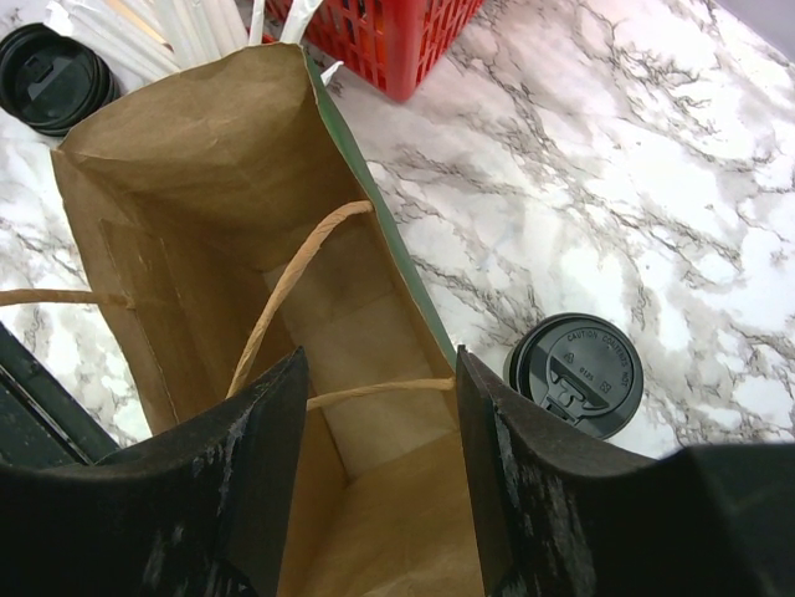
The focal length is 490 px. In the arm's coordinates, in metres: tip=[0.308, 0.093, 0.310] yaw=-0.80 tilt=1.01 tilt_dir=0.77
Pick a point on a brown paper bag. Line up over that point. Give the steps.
Brown paper bag: pixel (196, 183)
Spot straight below the gripper: (395, 368)
Offset right in the image ≈ -0.093 m
Offset up in the image ≈ 0.090 m
Image right, in the arm's axes = (cos(yaw), sin(yaw)) = (cos(-0.80), sin(-0.80)) = (0.697, -0.717)
Image up, in the arm's axes = (-sin(yaw), cos(yaw)) = (0.717, 0.697)
Move = offset right × image right + offset up × image up = -0.093 × (0.697, -0.717) + 0.090 × (0.717, 0.697) = (0.000, 0.129) m
New position = tip + move = (0.308, 0.093) + (0.000, 0.129) = (0.308, 0.222) m
Distance to move = √(0.000² + 0.129²) = 0.129 m
Lined up before moving (within 0.02 m)? 0.129 ≥ 0.02, so no
